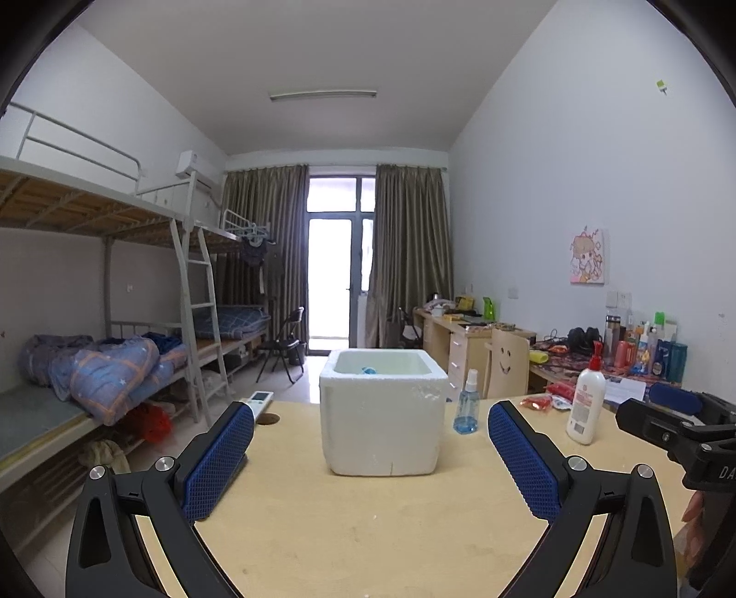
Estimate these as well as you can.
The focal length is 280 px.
**Question:** How far is the lotion bottle seen at <585, 400> from where the picture was taken?
**Answer:** From the lens, the lotion bottle seen at <585, 400> is about 0.402 meters away.

**Question:** Locate the white foam box and estimate the distance from the camera (m).
**Answer:** <384, 416>, 0.361 meters

**Question:** Find a wooden table and give the pixel.
**Answer:** <368, 529>

